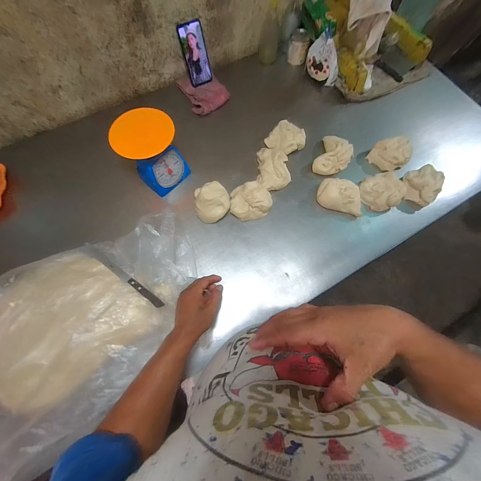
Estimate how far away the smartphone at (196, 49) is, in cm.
79.3
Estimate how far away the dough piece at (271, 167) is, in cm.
72.8
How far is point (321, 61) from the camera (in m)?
0.80
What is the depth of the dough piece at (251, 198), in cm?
68.5
